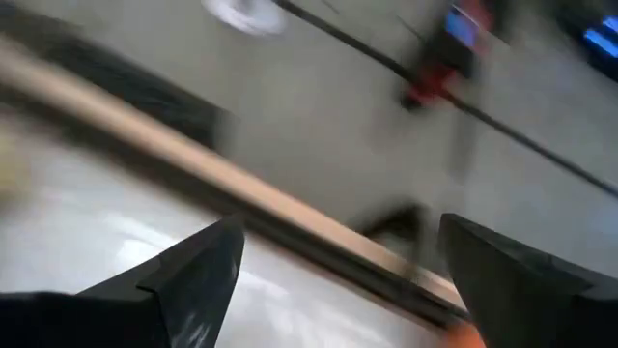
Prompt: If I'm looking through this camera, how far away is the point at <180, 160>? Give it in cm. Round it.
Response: Looking through the camera, the point at <180, 160> is about 27 centimeters away.

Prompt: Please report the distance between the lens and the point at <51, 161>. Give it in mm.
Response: From where the picture was taken, the point at <51, 161> is about 252 millimeters away.

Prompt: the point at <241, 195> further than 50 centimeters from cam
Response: no

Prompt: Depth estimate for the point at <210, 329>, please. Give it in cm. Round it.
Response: From the lens, the point at <210, 329> is about 8 centimeters away.

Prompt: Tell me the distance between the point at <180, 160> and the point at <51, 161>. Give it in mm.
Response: The distance separating the point at <180, 160> and the point at <51, 161> is roughly 100 millimeters.

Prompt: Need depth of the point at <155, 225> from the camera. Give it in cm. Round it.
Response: The estimated depth of the point at <155, 225> from the camera is 26 centimeters.

